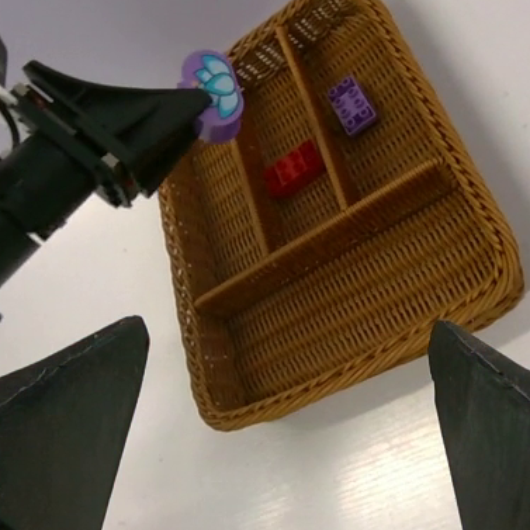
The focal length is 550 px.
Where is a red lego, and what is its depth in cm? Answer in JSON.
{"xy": [301, 166], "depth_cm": 54.5}
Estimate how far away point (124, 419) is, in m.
0.135
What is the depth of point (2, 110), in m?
0.382
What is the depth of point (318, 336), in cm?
49.7
